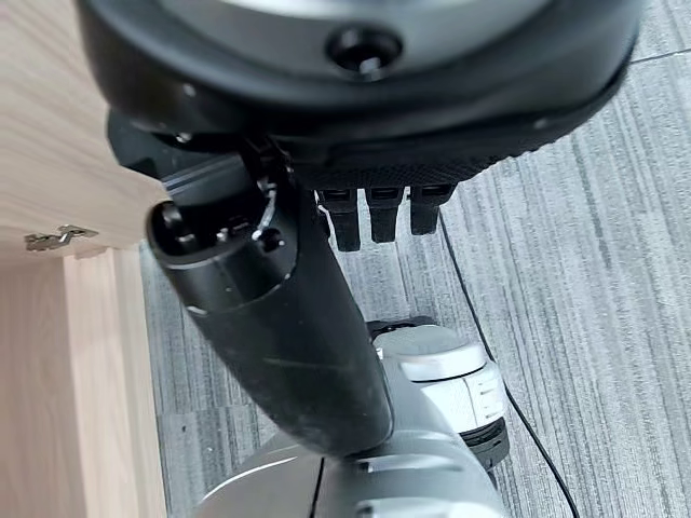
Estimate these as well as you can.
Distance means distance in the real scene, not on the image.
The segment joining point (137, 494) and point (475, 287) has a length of 63.7 cm.
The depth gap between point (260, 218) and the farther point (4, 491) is 50.3 cm.
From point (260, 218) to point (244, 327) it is 2.3 cm.
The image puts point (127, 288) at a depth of 58.2 cm.
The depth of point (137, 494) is 52.8 cm.
